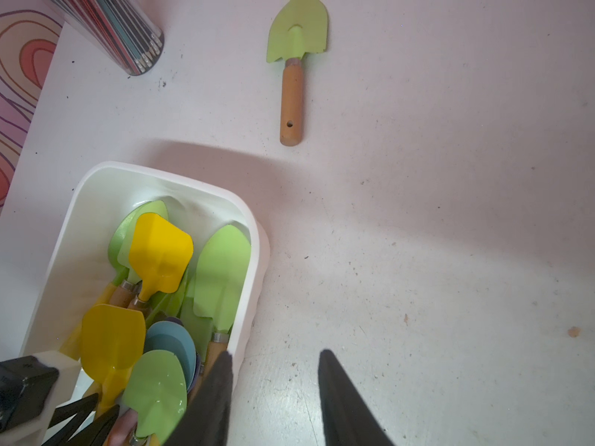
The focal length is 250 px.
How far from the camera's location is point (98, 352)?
247 mm

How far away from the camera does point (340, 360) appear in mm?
239

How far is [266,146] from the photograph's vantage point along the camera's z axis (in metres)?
0.294

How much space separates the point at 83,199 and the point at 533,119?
454 millimetres

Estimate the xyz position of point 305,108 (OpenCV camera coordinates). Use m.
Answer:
(0.008, -0.122, 0.288)

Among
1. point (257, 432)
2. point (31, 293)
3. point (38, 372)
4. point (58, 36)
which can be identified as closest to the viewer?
point (38, 372)

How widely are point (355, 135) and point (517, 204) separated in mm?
148

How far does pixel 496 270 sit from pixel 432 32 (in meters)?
0.222

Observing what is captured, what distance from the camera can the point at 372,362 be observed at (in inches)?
9.17

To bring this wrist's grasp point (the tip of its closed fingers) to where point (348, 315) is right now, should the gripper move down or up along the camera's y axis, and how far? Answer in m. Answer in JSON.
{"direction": "down", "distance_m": 0.032}

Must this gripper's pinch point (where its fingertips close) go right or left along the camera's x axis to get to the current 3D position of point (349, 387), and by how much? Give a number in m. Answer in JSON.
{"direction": "right", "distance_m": 0.024}

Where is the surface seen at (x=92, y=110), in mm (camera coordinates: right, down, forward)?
(-346, -177, 387)

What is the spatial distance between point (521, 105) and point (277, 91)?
0.235 meters

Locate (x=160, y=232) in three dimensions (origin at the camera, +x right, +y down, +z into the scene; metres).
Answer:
(-0.156, 0.010, 0.270)

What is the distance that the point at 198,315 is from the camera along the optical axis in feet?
0.869

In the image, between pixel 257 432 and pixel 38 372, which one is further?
pixel 257 432

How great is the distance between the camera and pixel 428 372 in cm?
22.2

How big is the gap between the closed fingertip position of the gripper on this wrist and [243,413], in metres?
0.211

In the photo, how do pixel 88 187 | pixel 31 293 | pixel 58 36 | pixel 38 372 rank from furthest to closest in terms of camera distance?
pixel 58 36, pixel 31 293, pixel 88 187, pixel 38 372

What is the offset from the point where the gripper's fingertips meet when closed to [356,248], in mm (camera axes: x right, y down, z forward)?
(65, -27, 156)

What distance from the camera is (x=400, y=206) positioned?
0.248 m

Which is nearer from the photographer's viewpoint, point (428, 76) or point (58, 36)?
point (428, 76)

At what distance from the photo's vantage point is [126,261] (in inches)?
11.84

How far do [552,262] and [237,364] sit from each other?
268mm

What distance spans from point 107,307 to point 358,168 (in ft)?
0.946

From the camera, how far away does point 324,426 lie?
0.089m

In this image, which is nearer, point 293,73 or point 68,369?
point 68,369
